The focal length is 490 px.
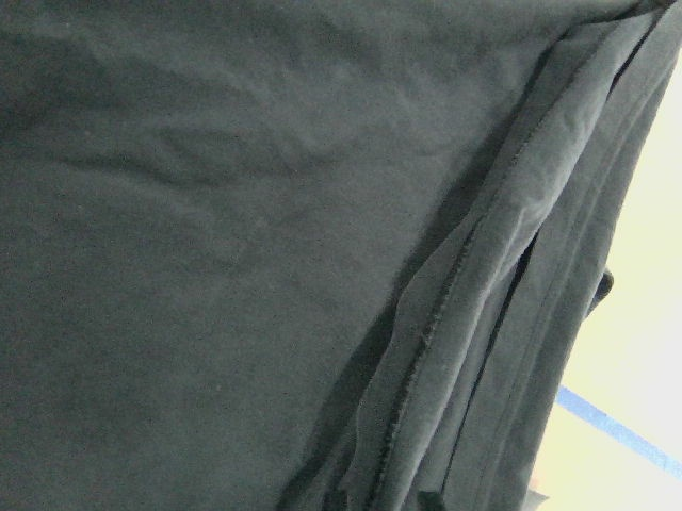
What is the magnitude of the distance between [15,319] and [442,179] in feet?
0.544

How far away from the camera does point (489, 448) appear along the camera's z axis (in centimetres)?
21.5

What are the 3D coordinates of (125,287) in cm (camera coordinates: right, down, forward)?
(-7.0, 1.1, 16.0)

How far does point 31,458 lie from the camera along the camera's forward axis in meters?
0.146

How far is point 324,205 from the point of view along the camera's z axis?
19.3 cm

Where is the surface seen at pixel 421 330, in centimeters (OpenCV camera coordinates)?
(3.0, 2.9, 18.4)

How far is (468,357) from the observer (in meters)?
0.214

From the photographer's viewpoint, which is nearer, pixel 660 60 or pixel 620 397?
pixel 660 60

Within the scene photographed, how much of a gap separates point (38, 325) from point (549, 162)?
0.193 metres

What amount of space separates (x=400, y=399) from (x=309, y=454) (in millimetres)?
41

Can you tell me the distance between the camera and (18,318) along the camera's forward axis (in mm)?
146

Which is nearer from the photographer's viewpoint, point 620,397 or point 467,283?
point 467,283

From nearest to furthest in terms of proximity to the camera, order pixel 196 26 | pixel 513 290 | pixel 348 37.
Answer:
1. pixel 196 26
2. pixel 348 37
3. pixel 513 290

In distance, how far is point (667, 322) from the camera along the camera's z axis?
0.302m

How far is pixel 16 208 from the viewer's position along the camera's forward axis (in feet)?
0.481

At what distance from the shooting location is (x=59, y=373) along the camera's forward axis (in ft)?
0.492

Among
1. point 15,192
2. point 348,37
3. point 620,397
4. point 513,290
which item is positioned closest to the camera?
point 15,192

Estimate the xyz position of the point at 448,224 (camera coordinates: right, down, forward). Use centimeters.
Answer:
(4.6, -1.3, 21.6)

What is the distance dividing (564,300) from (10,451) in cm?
21.9

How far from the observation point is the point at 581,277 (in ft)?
0.758

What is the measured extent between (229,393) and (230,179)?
0.076 meters

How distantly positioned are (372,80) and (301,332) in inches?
4.22

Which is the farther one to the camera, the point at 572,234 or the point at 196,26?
the point at 572,234
